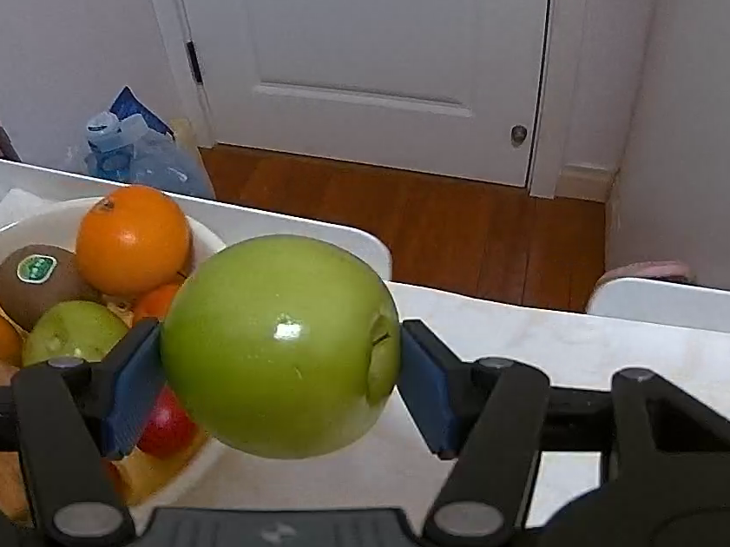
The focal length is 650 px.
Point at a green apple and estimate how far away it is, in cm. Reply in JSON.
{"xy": [279, 340], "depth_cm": 11.2}
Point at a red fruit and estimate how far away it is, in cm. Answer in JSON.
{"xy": [168, 431], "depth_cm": 25.7}
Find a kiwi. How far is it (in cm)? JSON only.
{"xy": [38, 277], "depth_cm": 30.5}
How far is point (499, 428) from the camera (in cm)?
7.5
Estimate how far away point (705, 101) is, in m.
0.635
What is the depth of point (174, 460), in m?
0.263
